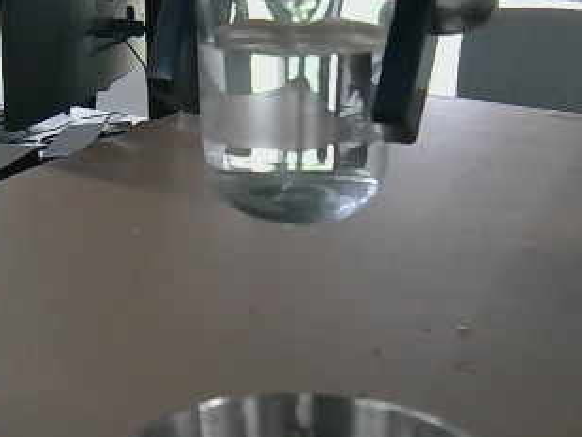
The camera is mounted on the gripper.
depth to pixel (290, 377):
52.9 cm
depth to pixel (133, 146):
99.7 cm
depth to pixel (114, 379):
51.4 cm
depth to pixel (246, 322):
59.5 cm
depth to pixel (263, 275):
67.3 cm
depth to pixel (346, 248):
73.3 cm
